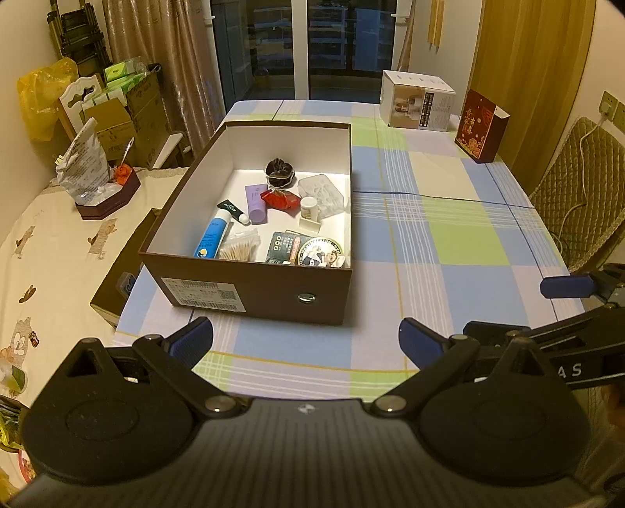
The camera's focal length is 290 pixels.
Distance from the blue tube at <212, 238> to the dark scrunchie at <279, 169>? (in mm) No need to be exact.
182 mm

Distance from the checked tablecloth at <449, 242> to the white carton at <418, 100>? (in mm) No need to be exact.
396 mm

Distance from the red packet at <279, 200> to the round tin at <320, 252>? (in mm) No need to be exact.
122 mm

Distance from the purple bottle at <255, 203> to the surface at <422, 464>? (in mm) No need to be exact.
436 mm

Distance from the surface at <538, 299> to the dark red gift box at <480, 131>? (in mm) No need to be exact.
402 mm

